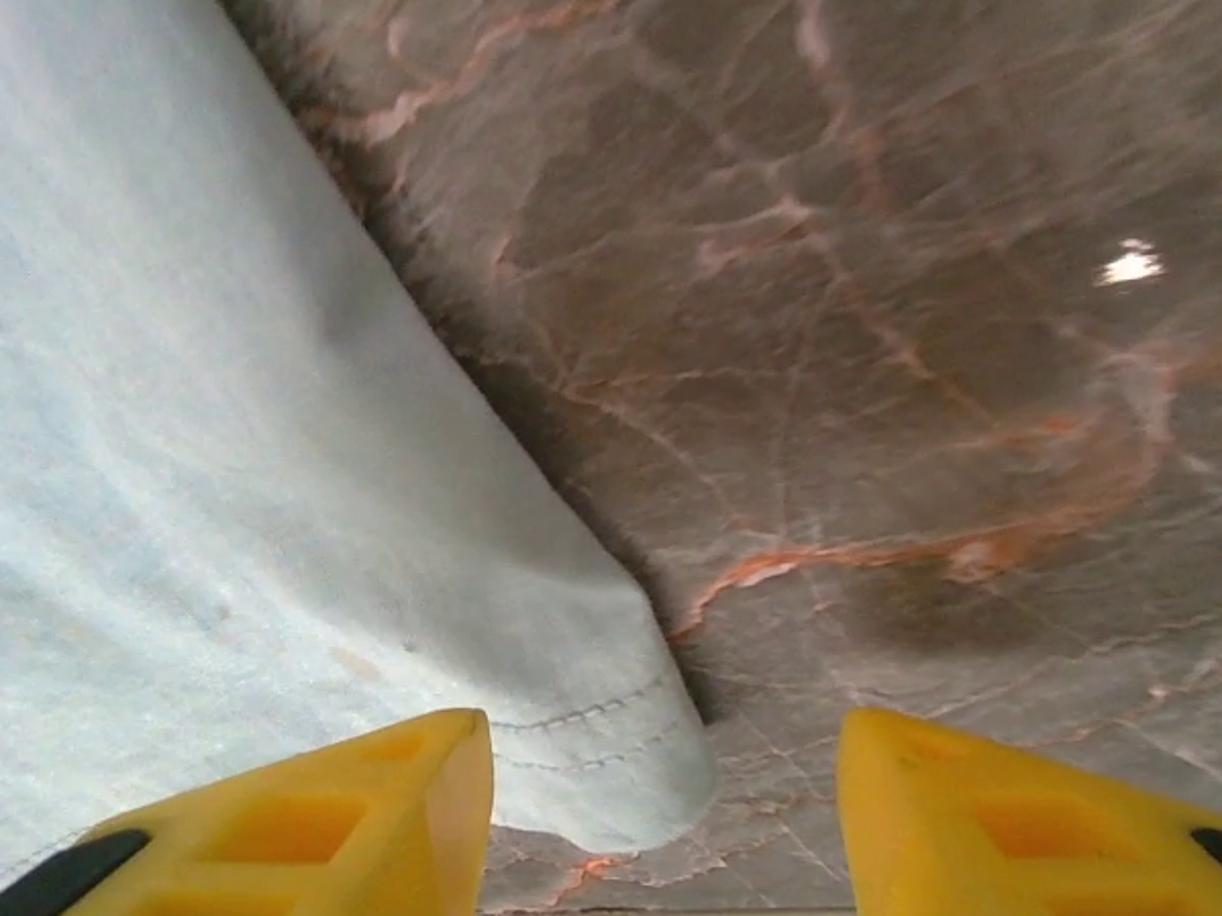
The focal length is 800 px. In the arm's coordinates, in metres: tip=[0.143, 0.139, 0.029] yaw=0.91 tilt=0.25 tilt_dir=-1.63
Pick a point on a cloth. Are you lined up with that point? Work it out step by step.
Cloth: pixel (282, 543)
Spot straight below the gripper: (687, 648)
Gap right in the image: about -0.053 m
Gap up in the image: about 0.013 m
Image right, in the arm's axes = (cos(yaw), sin(yaw)) = (cos(0.91), sin(0.91)) = (0.614, 0.790)
Image up, in the arm's axes = (-sin(yaw), cos(yaw)) = (-0.790, 0.614)
Move = gap right * image right + gap up * image up = -0.053 * (0.614, 0.790) + 0.013 * (-0.790, 0.614) = (-0.043, -0.034) m
Target = tip + move = (0.143, 0.139) + (-0.043, -0.034) = (0.100, 0.105) m
Distance to move = sqrt((-0.043)^2 + (-0.034)^2) = 0.055 m
Lined up (within 0.02 m)? 0.055 >= 0.02, so no
